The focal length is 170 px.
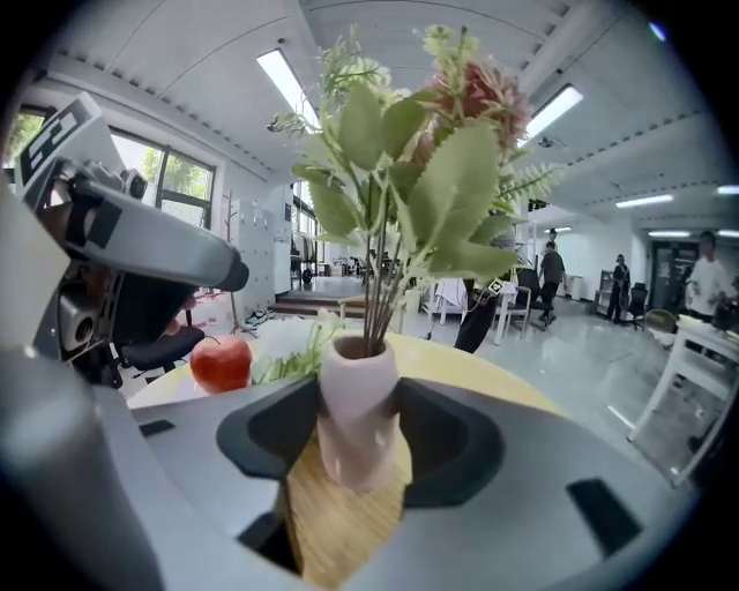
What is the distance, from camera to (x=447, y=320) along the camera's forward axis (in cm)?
260.4

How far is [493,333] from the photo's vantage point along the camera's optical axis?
2062 mm

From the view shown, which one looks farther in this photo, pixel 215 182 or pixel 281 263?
pixel 281 263

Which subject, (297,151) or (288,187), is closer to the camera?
(297,151)

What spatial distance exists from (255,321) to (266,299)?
0.78m

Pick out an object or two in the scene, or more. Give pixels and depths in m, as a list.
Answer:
- red apple [221, 361]: 0.157 m
- small pale pink vase [356, 410]: 0.081 m

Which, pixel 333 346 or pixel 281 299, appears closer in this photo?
pixel 333 346

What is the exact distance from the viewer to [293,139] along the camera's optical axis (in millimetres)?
2077

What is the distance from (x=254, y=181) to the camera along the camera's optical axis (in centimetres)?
260.3

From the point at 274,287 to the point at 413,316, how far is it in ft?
8.48

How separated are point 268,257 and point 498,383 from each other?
3.33 m

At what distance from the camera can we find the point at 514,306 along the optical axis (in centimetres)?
206.7

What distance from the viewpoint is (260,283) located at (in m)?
2.68

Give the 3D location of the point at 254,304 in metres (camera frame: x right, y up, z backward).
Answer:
(-1.728, -0.154, -2.545)

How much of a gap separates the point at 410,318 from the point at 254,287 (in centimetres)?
255.9

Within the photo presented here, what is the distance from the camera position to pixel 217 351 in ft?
0.53

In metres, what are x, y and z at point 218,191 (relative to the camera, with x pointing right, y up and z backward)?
(-2.187, 1.584, -1.973)

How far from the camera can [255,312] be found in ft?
7.87
